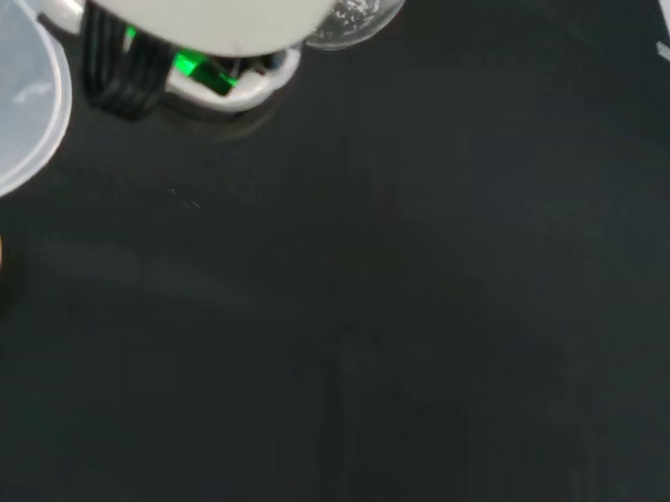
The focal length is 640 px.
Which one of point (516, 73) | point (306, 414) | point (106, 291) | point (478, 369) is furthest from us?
point (516, 73)

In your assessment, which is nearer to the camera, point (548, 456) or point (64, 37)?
point (64, 37)

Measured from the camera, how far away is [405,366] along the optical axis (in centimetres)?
40.8

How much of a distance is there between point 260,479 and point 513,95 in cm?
43.1

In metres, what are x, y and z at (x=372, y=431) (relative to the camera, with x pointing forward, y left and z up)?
(0.376, -0.020, -0.105)

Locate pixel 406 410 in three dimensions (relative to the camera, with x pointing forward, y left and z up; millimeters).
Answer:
(394, -42, -98)

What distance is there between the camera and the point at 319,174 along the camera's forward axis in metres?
0.436

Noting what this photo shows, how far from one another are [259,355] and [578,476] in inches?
9.78

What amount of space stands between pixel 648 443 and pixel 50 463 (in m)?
0.429

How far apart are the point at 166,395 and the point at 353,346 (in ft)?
0.392

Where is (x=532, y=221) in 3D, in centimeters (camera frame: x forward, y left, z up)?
(54.0, -16.3, 2.6)

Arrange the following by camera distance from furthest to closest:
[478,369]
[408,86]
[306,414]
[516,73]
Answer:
[516,73]
[408,86]
[478,369]
[306,414]

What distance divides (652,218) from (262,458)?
49.2 cm

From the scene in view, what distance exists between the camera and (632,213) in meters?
0.628

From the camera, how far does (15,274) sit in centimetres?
30.9

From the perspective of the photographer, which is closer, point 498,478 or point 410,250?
point 498,478

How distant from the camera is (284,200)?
411 mm

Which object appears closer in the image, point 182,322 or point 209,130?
point 182,322

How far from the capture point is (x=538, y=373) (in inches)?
18.45

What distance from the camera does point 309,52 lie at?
0.479 metres

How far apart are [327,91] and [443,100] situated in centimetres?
12.1

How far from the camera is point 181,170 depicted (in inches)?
14.96

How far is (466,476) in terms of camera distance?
1.304 ft
